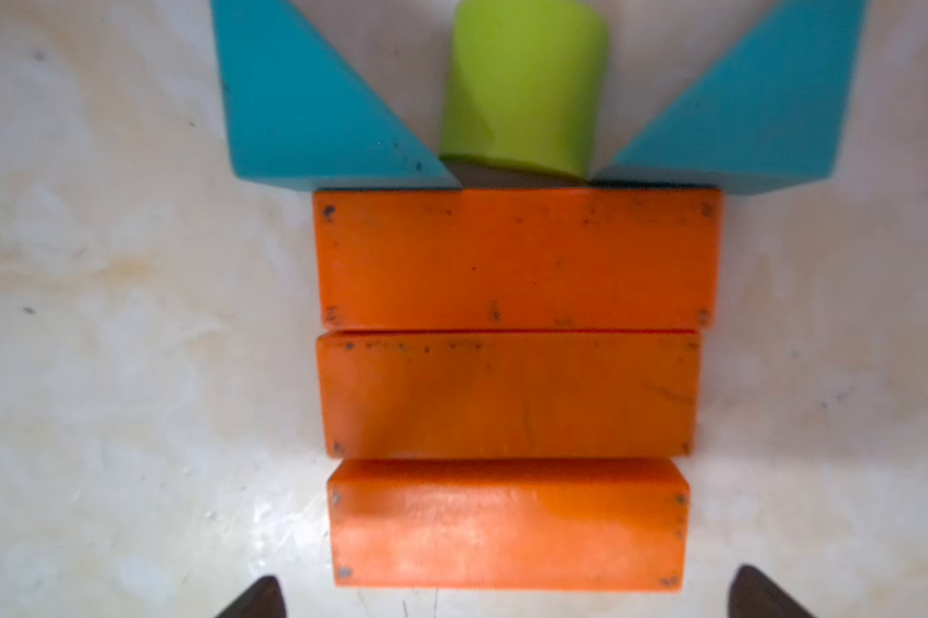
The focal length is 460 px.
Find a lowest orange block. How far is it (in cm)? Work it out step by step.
Position in the image: (508, 522)
Edges: (330, 525), (688, 525)
Apparent span = 688 - 330 = 358 px
True span ≈ 8.7 cm
Depth = focal length · true span / apparent span = 460 · 8.7 / 358 = 11.2 cm
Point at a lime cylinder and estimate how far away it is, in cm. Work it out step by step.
Position in the image: (526, 80)
Edges: (450, 67), (601, 90)
Apparent span = √((601 - 450)² + (90 - 67)²) = 153 px
True span ≈ 3.3 cm
Depth = focal length · true span / apparent span = 460 · 3.3 / 153 = 9.9 cm
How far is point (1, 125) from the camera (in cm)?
11.3
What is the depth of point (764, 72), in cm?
8.1
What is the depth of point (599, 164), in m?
0.113
